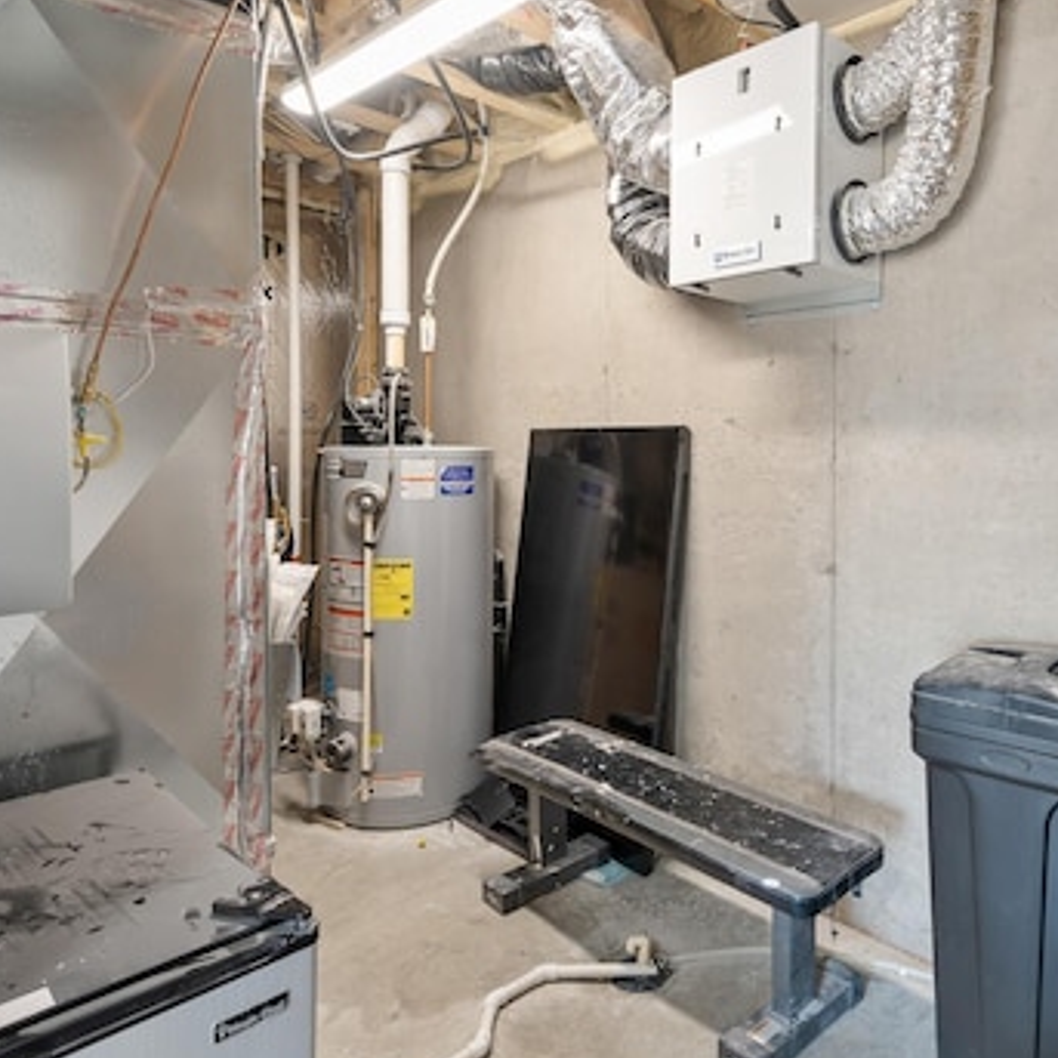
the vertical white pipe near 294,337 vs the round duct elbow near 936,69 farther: the vertical white pipe
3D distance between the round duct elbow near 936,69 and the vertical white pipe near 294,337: 7 feet
